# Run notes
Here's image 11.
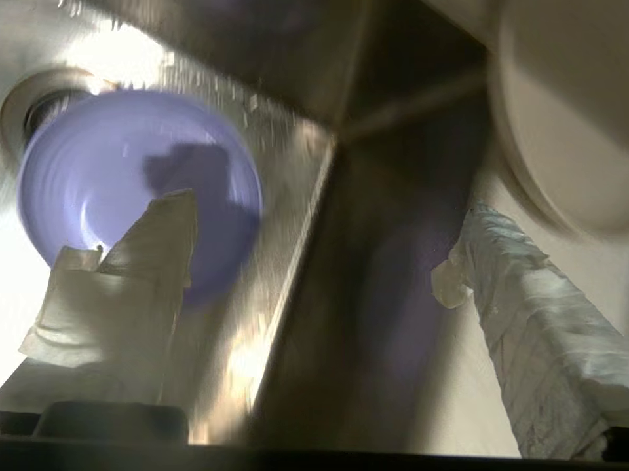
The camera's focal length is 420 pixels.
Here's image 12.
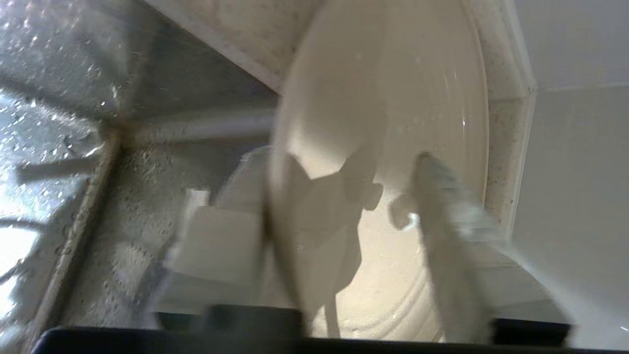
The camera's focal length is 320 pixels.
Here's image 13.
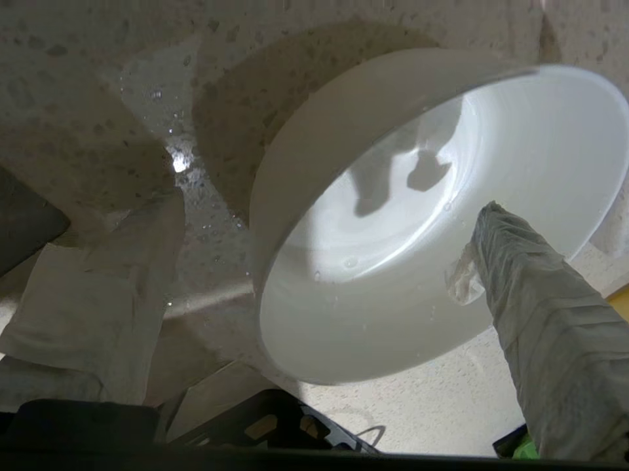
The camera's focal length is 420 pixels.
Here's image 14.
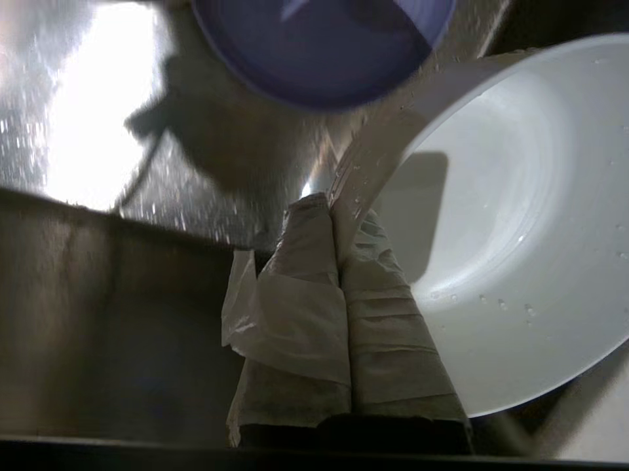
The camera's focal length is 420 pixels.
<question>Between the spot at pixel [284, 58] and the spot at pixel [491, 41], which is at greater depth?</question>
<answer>spot at pixel [491, 41]</answer>
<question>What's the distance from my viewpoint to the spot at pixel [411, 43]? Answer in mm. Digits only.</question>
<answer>340</answer>
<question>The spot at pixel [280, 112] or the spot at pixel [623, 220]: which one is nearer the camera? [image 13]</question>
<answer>spot at pixel [280, 112]</answer>
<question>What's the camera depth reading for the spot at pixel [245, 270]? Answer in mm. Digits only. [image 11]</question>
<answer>425</answer>
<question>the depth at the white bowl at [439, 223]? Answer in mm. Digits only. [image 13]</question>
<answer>190</answer>
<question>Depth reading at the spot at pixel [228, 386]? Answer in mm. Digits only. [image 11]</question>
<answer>406</answer>
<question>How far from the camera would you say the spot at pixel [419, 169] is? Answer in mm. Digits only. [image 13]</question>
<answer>174</answer>
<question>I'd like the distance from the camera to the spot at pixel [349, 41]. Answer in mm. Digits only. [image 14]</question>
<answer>327</answer>
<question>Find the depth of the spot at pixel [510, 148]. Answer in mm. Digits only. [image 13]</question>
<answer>167</answer>
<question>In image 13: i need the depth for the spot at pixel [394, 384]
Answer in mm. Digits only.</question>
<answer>298</answer>
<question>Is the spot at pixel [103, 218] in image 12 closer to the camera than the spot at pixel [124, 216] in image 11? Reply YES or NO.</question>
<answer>YES</answer>
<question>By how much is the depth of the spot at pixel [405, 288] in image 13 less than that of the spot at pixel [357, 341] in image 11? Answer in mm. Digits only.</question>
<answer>148</answer>
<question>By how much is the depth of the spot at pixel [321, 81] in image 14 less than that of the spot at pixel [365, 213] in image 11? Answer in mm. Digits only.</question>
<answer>73</answer>
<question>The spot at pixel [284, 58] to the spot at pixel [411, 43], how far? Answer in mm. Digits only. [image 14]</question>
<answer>105</answer>
